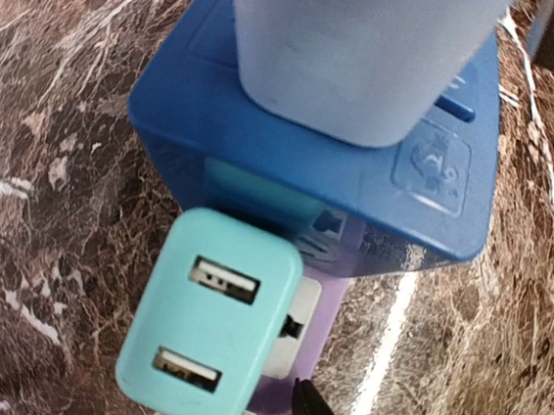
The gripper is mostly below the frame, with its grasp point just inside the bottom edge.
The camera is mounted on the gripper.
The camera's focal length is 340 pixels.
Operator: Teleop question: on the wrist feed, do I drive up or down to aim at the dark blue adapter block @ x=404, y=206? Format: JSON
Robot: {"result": "up"}
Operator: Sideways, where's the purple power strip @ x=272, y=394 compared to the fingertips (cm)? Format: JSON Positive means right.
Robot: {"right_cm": 0.7}
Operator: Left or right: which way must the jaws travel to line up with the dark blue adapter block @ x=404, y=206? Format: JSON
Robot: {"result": "right"}
